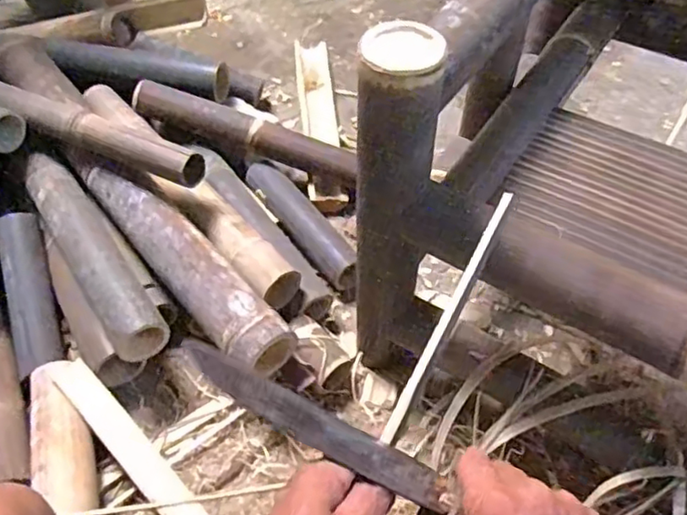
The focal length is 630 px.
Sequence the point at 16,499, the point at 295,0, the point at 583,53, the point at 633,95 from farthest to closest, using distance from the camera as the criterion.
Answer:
1. the point at 295,0
2. the point at 633,95
3. the point at 583,53
4. the point at 16,499

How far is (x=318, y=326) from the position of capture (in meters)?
0.882

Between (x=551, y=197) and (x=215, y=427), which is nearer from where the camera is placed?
(x=551, y=197)

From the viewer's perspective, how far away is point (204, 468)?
0.795 meters

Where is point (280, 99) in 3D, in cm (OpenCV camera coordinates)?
(-12.6, -31.6, 125.7)

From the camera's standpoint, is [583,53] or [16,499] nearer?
[16,499]

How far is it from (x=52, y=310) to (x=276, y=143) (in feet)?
1.443

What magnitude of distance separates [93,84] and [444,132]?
619 millimetres

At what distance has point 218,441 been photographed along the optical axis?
0.819 metres

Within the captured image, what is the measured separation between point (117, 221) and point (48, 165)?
145 mm

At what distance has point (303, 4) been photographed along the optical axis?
143.4 cm

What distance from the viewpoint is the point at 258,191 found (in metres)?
1.031

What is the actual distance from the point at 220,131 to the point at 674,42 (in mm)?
682

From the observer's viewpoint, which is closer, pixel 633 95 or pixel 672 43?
pixel 672 43

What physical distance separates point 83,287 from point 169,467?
0.848 feet

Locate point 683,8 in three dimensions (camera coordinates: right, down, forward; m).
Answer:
(0.435, -0.320, 0.808)

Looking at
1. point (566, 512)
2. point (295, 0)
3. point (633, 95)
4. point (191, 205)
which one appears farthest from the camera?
point (295, 0)

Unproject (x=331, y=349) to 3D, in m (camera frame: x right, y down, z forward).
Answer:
(-0.016, 0.123, 0.846)

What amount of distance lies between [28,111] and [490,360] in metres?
0.740

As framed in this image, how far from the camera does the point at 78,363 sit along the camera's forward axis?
82.2 cm

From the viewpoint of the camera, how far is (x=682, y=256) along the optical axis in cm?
58.4

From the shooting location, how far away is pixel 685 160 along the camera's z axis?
0.661 metres

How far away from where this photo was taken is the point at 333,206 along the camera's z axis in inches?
41.58
